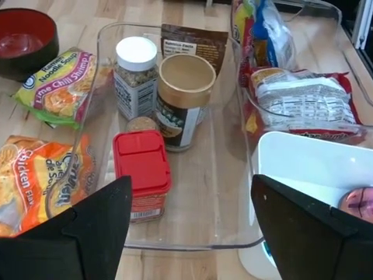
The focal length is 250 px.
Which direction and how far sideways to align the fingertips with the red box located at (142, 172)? Compared with the fingertips, the red box located at (142, 172) sits off to the side by 1.5 inches left.
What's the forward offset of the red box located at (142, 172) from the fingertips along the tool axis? Looking down the gripper's axis, the fingertips are behind the red box located at (142, 172) by 4.1 inches.
